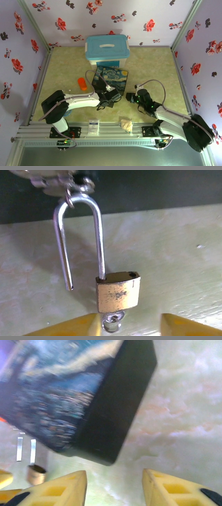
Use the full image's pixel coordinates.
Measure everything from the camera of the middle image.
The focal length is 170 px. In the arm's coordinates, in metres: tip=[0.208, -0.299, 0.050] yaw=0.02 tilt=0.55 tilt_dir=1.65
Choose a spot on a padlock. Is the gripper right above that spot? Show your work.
Padlock: at (118, 292)
Spot straight below the gripper: (130, 302)
Gap right in the image ~ -0.008 m
Gap up in the image ~ 0.008 m
Image right, in the arm's axes = (cos(yaw), sin(yaw)) = (cos(0.02), sin(0.02)) = (1.000, 0.020)
Image up, in the arm's axes = (-sin(yaw), cos(yaw)) = (-0.020, 1.000)
Move = gap right * image right + gap up * image up = -0.008 * (1.000, 0.020) + 0.008 * (-0.020, 1.000) = (-0.008, 0.008) m
Target = tip + move = (0.208, -0.299) + (-0.008, 0.008) = (0.200, -0.291) m
Distance to move = sqrt((-0.008)**2 + 0.008**2) = 0.011 m
Lined up (within 0.02 m)? 0.011 < 0.02, so yes
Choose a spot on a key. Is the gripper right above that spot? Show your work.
Key: at (112, 316)
Spot straight below the gripper: (130, 302)
Gap right in the image ~ -0.014 m
Gap up in the image ~ -0.015 m
Image right, in the arm's axes = (cos(yaw), sin(yaw)) = (cos(0.02), sin(0.02)) = (1.000, 0.020)
Image up, in the arm's axes = (-sin(yaw), cos(yaw)) = (-0.020, 1.000)
Move = gap right * image right + gap up * image up = -0.014 * (1.000, 0.020) + (-0.015) * (-0.020, 1.000) = (-0.014, -0.015) m
Target = tip + move = (0.208, -0.299) + (-0.014, -0.015) = (0.194, -0.314) m
Distance to move = sqrt((-0.014)**2 + (-0.015)**2) = 0.021 m
Lined up (within 0.02 m)? 0.021 >= 0.02, so no
